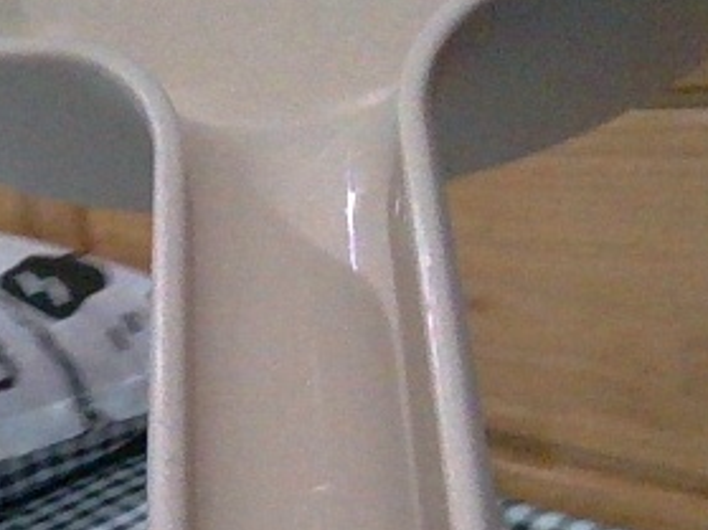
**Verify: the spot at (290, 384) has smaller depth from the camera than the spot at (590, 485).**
yep

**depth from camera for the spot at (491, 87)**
roughly 5.1 inches

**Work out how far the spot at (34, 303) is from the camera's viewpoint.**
roughly 30.4 inches

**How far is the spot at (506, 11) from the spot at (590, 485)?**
roughly 23.5 inches

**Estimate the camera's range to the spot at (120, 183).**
roughly 5.4 inches

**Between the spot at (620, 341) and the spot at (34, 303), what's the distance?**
roughly 16.9 inches

